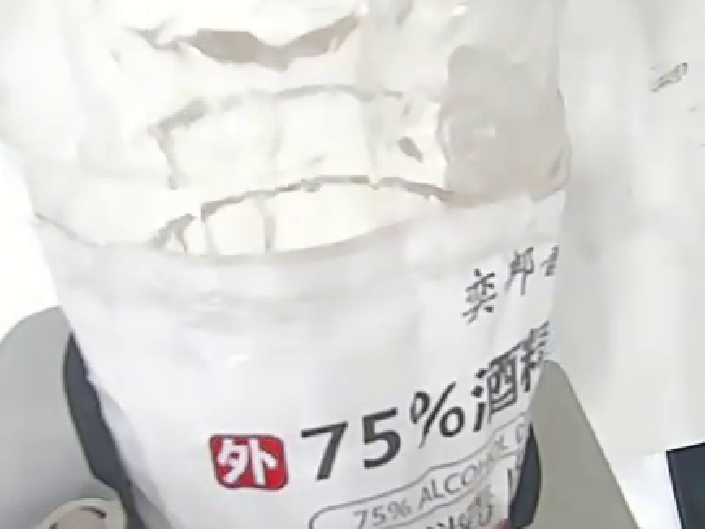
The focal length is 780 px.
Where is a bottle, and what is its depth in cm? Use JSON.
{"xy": [262, 17], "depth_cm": 6.0}
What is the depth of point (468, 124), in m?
0.07
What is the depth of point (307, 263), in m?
0.07
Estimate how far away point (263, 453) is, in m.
0.08
